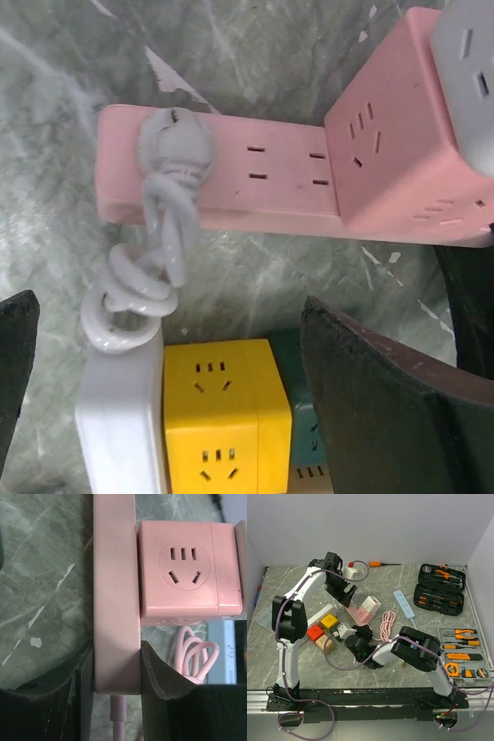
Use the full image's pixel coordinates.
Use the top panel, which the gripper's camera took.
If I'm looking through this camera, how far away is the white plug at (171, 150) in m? 0.15
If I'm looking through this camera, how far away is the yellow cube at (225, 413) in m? 0.21
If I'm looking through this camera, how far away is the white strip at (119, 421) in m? 0.17
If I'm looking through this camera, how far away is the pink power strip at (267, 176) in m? 0.18
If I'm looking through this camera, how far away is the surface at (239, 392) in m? 0.22
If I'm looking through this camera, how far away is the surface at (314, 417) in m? 0.22
